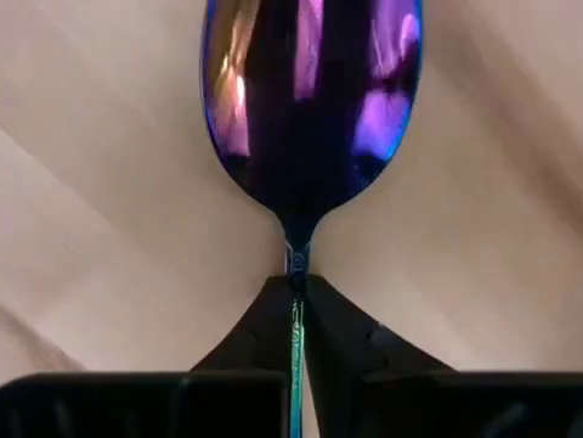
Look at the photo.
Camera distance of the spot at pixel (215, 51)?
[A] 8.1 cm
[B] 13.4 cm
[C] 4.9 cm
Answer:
A
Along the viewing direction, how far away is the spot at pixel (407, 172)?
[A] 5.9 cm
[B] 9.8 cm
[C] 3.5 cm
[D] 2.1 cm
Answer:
B
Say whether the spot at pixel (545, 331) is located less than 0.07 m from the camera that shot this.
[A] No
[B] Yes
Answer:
A
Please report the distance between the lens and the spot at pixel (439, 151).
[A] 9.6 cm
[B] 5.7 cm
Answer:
A
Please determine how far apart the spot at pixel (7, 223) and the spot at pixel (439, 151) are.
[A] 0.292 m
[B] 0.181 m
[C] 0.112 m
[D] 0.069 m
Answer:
C
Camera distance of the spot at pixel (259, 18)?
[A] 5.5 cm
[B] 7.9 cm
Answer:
B
